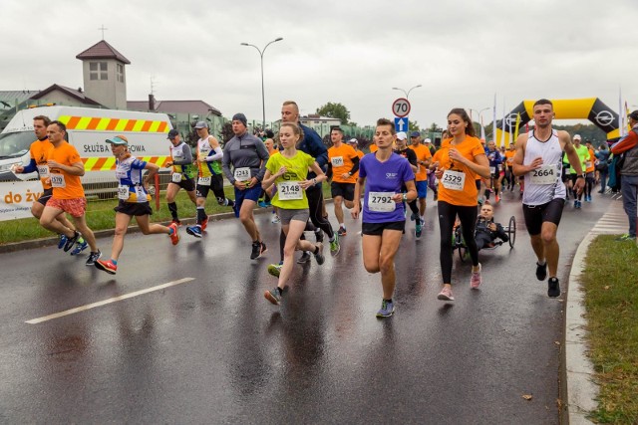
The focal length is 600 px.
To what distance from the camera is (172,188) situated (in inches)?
455

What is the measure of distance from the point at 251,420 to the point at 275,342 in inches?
55.6

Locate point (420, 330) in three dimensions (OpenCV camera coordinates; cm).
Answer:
(88, 103, 522)

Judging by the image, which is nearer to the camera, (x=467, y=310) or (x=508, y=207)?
(x=467, y=310)

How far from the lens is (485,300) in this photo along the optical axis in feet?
20.8

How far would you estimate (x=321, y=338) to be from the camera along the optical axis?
16.3 feet

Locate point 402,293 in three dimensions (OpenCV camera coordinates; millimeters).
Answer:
(924, 896, 6641)

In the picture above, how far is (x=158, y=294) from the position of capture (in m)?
6.54

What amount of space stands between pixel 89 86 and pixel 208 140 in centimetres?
4717

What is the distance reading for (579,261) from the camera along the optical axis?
770 cm

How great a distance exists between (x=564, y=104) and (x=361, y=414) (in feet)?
107

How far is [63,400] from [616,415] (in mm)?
3228

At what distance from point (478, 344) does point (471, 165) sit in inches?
75.1

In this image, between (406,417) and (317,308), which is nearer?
(406,417)

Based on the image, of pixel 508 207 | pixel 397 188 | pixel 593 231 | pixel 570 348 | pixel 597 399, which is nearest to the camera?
pixel 597 399

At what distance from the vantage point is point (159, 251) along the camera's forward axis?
30.7 ft

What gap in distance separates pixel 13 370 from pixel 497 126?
3791 centimetres

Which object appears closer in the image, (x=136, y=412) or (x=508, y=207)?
(x=136, y=412)

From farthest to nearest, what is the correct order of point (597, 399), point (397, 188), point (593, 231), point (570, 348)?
point (593, 231)
point (397, 188)
point (570, 348)
point (597, 399)

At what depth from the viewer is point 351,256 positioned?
9.02 metres

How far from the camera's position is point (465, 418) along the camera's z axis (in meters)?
3.50

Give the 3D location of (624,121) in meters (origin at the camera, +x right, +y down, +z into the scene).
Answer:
(14.49, -4.30, 28.38)

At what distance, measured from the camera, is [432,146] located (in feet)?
66.7
